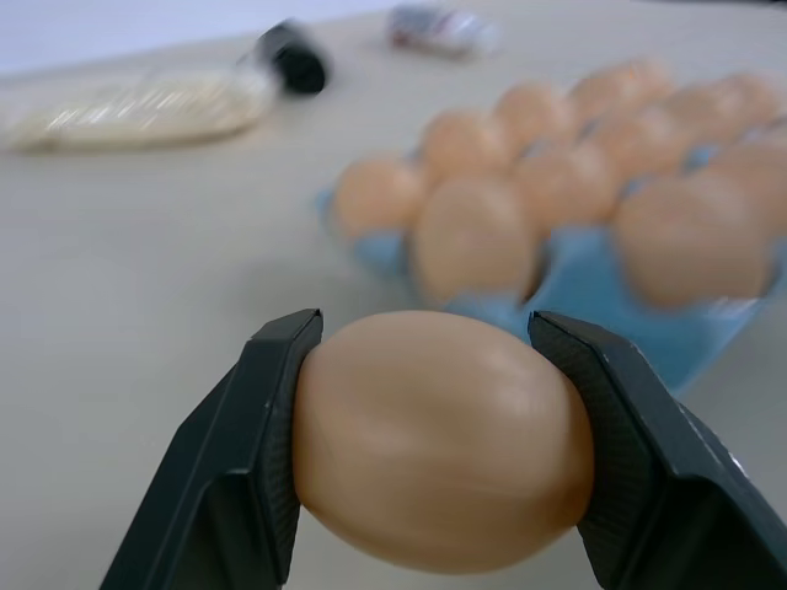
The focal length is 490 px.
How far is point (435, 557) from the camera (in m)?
0.065
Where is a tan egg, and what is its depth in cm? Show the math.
Position in the image: (443, 436)
Opposite edges: (293, 442), (592, 442)
Span in pixels = 592 - 293 = 299 px
True span ≈ 4.3 cm
Distance = focal length * true span / span in pixels = 490 * 4.3 / 299 = 7.0 cm
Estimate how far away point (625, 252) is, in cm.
15.1
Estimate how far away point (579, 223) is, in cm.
16.1
